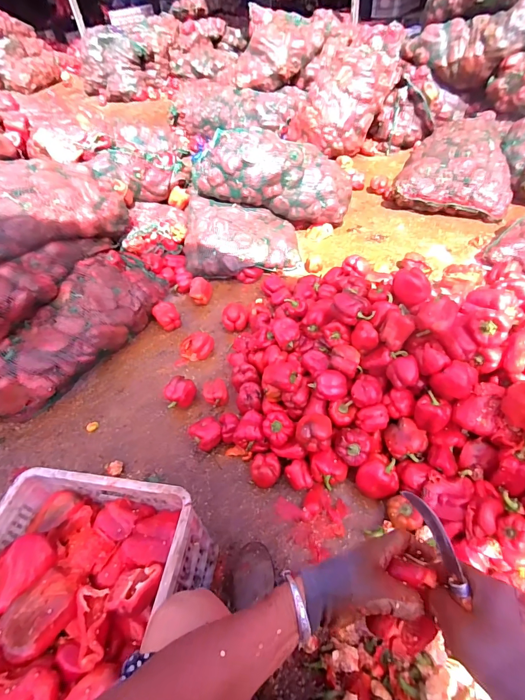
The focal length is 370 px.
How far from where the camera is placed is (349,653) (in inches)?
26.64

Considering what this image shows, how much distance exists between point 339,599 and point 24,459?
109.4cm

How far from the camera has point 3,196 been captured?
4.211ft

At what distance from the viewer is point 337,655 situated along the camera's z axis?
0.68m

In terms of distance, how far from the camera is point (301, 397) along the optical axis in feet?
3.31

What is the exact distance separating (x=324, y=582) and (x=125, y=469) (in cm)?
82.1

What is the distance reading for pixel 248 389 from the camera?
1.11 metres

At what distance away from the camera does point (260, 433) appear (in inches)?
38.20

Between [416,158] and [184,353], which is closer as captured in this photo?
[184,353]

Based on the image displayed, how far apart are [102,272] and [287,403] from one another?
84.1 cm

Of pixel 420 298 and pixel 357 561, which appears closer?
pixel 357 561

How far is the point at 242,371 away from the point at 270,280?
530 millimetres

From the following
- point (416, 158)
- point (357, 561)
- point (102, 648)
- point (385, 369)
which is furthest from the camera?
point (416, 158)

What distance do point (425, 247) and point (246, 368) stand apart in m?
1.12

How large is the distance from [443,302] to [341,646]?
2.530 ft

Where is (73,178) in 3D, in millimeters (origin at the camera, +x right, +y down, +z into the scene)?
(-702, -639, 1417)

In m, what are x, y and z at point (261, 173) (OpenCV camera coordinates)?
(-0.004, -0.748, 1.600)

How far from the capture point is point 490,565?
75.9cm

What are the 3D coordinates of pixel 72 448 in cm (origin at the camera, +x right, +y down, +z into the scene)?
(-56.9, 29.8, 111.2)

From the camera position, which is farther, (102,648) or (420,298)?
(420,298)

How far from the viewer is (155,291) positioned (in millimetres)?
1465

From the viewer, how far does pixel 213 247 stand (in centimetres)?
158.8

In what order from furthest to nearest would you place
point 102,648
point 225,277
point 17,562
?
point 225,277, point 17,562, point 102,648
